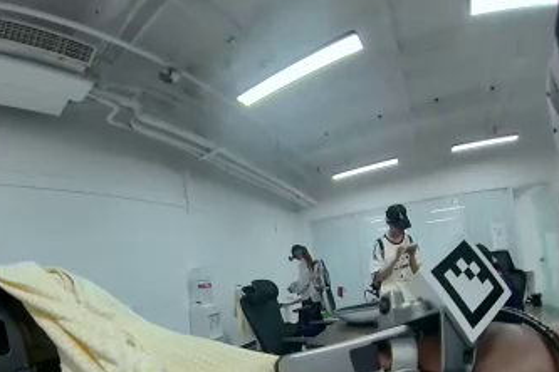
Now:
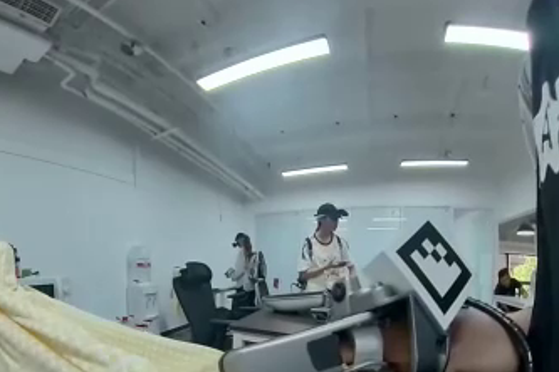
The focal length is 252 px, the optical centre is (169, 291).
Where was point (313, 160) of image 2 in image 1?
[361, 158]
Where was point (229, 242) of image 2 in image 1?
[285, 255]
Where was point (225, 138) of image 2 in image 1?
[270, 149]
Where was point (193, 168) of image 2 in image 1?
[242, 183]
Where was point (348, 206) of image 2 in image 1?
[405, 202]
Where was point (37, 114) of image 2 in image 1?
[88, 151]
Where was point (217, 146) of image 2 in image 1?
[263, 159]
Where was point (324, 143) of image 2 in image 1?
[370, 139]
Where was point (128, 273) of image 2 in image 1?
[190, 296]
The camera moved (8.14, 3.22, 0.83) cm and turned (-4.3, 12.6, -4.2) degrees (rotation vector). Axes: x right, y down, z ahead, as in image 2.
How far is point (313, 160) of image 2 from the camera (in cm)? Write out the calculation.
In image 1: (361, 158)
Lens distortion: too large to triangulate
Estimated depth ≈ 490.2 cm
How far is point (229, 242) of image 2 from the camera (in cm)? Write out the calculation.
In image 1: (285, 255)
Lens distortion: too large to triangulate
Estimated depth ≈ 548.4 cm
